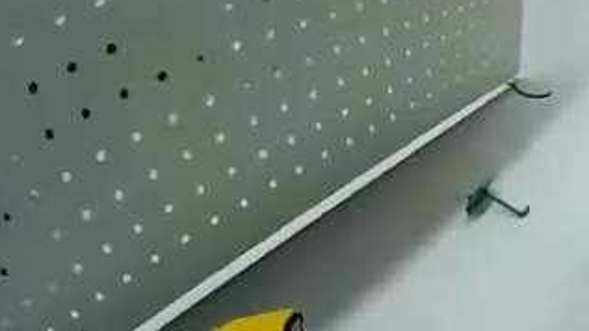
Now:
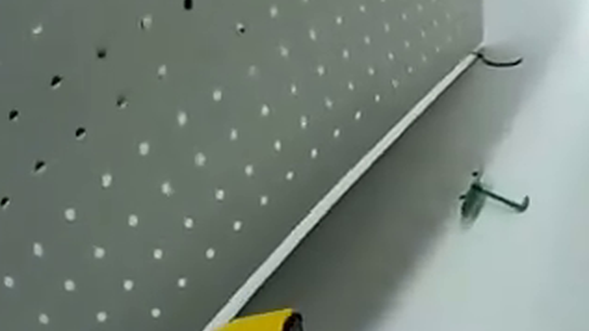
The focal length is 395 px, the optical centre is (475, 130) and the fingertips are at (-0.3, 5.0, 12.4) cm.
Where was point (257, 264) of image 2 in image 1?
[257, 240]
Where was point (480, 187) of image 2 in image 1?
[488, 192]
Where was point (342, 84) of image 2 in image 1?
[362, 97]
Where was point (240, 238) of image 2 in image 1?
[245, 213]
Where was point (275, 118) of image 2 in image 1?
[293, 116]
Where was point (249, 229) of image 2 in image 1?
[256, 206]
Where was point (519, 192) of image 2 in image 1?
[522, 201]
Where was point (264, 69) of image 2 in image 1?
[288, 74]
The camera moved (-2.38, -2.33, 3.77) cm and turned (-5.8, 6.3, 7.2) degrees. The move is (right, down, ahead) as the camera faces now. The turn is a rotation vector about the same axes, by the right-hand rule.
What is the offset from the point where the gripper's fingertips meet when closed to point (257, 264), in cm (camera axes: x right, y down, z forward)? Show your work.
Same point in image 1: (257, 240)
Lens distortion: too large to triangulate
Estimated depth ≈ 22.1 cm
Right of the camera ≈ -14.4 cm
Down from the camera ≈ 8.9 cm
From the fingertips = (right, down, depth) − fingertips = (-14.4, 8.9, 22.1) − (-0.3, 5.0, 12.4) = (-14.1, 3.9, 9.7) cm
Between the fingers? no
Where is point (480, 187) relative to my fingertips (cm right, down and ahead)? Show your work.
Same point in image 1: (488, 192)
Lens distortion: small
Without the rotation = (488, 192) rotated by (5.8, -6.3, -7.2) degrees = (450, 152)
Shift in y = 152 − 187 = -35 px
Pixels from centre = 152 − 130 = 22 px
Depth = (focal length × move down − pixels from centre × move ahead) / shift = (395 × (-2.33) − 22 × 3.77) / (-35) = (-920.35 − 82.94) / (-35) = -1003.29 / (-35) = 28.7 cm
Right of the camera = (x − centre x) × depth / focal length = (480 − 475) × 28.7 / 395 = 0.4 cm
Down from the camera = (y − centre y) × depth / focal length = (187 − 130) × 28.7 / 395 = 4.1 cm
From the fingertips = (right, down, depth) − fingertips = (0.4, 4.1, 28.7) − (-0.3, 5.0, 12.4) = (0.7, -0.9, 16.3) cm
Between the fingers? no
